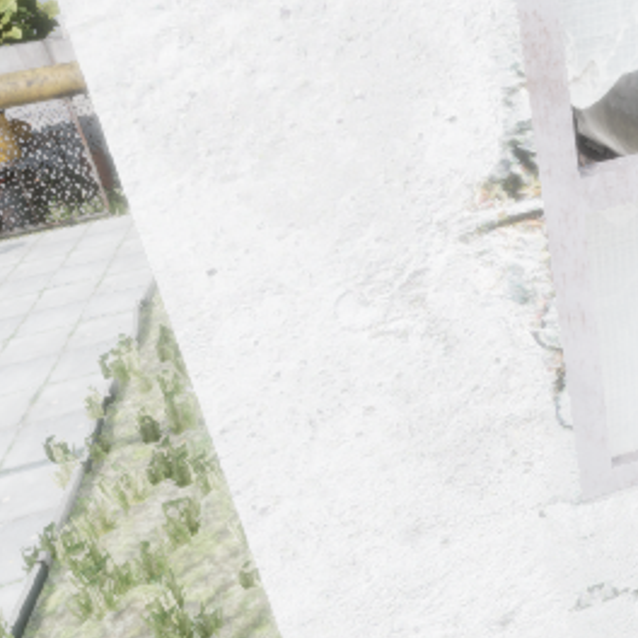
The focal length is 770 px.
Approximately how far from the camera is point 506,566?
3.01 meters

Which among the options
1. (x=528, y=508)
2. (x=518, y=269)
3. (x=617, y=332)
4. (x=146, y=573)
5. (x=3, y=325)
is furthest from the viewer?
(x=3, y=325)

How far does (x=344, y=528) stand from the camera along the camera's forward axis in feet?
9.42

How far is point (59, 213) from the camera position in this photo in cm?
1956

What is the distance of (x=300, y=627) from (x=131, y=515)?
5.78 meters

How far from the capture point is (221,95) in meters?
2.22

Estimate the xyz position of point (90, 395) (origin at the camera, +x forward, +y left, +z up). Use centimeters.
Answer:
(1067, 265, -88)

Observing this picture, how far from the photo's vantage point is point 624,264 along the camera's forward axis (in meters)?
10.3

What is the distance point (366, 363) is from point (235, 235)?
597mm

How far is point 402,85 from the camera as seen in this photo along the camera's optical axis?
222 cm

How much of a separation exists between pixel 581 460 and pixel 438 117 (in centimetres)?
145

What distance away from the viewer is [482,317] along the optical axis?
100 inches

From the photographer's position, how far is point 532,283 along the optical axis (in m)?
2.51

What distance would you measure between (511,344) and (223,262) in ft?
3.21

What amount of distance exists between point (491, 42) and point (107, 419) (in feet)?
29.5

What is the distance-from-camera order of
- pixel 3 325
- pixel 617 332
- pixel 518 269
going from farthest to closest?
1. pixel 3 325
2. pixel 617 332
3. pixel 518 269

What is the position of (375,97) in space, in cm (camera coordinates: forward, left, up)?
(223, -18, 65)

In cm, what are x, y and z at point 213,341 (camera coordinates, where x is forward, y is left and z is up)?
(254, 29, -6)

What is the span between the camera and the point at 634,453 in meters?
2.93

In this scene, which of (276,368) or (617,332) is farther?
(617,332)

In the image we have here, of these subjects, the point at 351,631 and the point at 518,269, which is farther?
the point at 351,631

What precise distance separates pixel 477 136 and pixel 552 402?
1.02 metres

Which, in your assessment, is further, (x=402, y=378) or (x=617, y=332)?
(x=617, y=332)
